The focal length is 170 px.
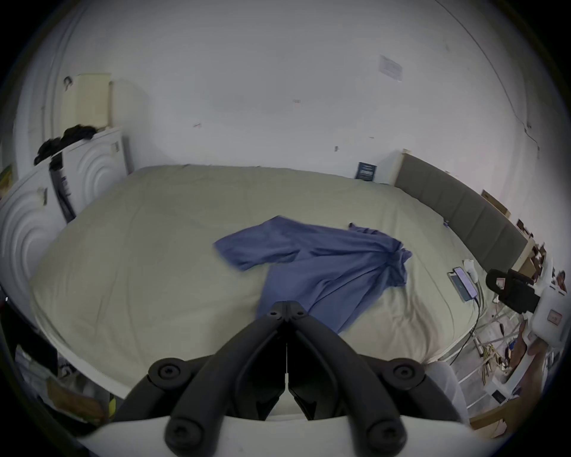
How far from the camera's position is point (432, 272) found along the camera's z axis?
1.418ft

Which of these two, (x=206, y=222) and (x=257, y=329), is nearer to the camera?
(x=257, y=329)

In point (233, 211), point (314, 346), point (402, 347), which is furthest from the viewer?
point (233, 211)

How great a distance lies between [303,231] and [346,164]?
919mm

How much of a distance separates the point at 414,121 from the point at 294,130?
1023mm

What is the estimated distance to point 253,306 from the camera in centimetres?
29.9

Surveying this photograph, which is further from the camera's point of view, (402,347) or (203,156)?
(203,156)

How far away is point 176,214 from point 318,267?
47.3 cm

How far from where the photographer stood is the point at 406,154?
1106mm

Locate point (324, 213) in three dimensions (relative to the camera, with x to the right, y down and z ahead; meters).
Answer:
(0.148, -0.061, 0.631)

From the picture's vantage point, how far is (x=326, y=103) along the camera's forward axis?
90.3 centimetres

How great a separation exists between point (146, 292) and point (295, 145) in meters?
1.128

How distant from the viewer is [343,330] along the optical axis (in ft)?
0.918

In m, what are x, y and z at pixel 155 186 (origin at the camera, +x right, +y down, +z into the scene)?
(-0.616, -0.202, 0.636)

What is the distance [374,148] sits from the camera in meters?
1.090

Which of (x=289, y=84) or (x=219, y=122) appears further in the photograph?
(x=219, y=122)

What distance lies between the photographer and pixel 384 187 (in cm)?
107.0

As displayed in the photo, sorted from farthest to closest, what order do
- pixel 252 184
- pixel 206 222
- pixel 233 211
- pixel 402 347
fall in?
pixel 252 184 > pixel 233 211 > pixel 206 222 > pixel 402 347

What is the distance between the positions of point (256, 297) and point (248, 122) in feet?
3.475

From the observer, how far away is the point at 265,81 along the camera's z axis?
79.1cm

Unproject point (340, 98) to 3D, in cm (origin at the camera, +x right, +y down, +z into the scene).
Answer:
(37.1, -87.9, 87.6)

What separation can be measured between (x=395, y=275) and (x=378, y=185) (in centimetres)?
89.4

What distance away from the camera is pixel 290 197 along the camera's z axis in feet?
2.298
